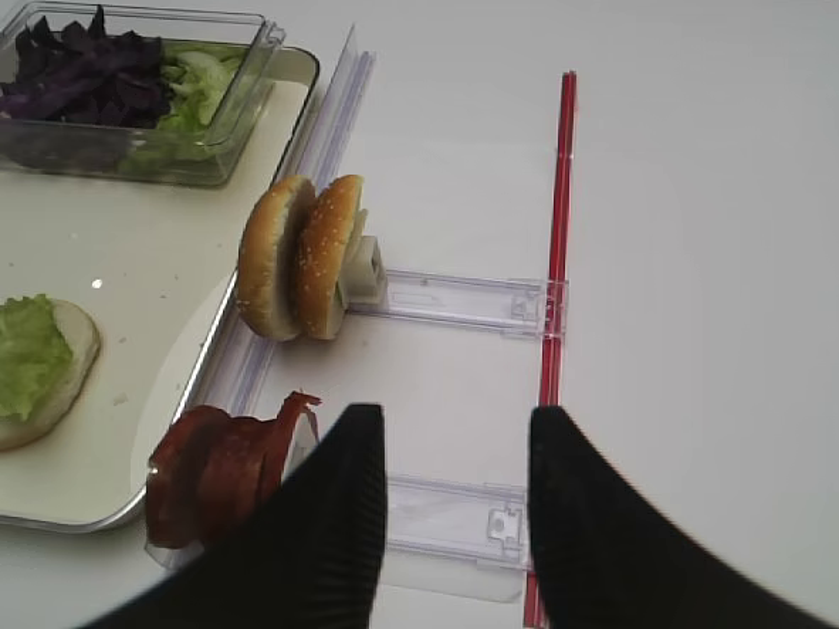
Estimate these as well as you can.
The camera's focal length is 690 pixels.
[request] Quick one: lateral offset from the jaws to the lettuce at x=36, y=355 (inches)?
[reply] left 8.5
[request] In gripper-forward terms, how far away is the lettuce at x=36, y=355 from the tips (inches)? Leave out the unit.
[reply] 8.7
